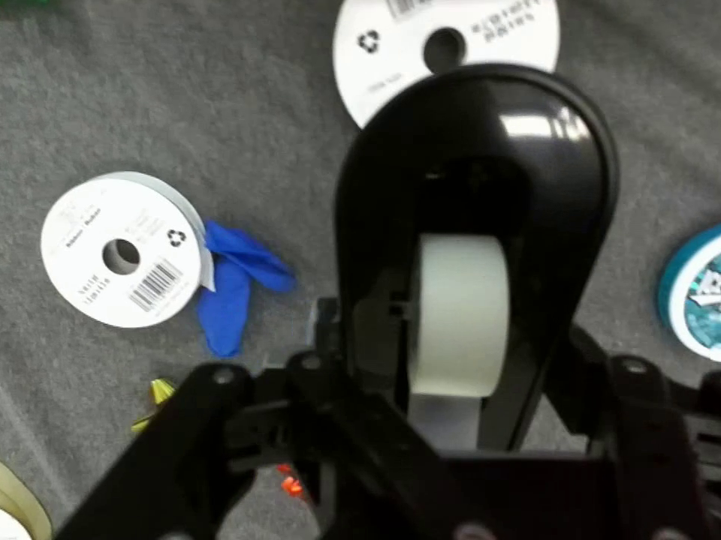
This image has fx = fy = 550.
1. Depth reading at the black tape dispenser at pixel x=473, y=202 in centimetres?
13.5 centimeters
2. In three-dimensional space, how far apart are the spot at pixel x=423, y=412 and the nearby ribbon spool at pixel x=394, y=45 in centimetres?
17.2 centimeters
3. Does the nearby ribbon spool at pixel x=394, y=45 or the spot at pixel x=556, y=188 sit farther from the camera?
the nearby ribbon spool at pixel x=394, y=45
